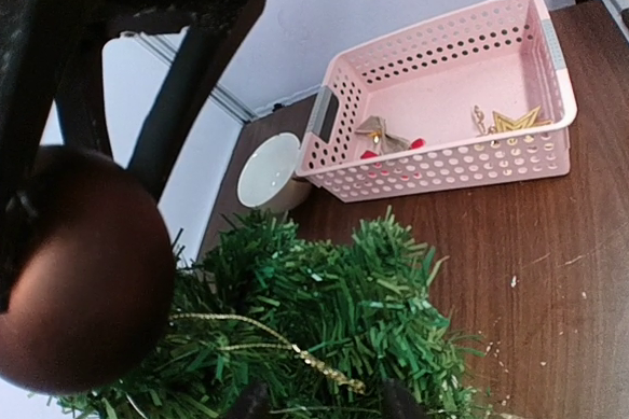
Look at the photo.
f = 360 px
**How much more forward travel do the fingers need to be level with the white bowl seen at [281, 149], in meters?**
0.442

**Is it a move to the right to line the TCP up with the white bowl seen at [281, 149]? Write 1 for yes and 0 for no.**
0

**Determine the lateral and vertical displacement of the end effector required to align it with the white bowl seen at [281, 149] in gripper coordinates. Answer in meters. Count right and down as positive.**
(-0.065, 0.049)

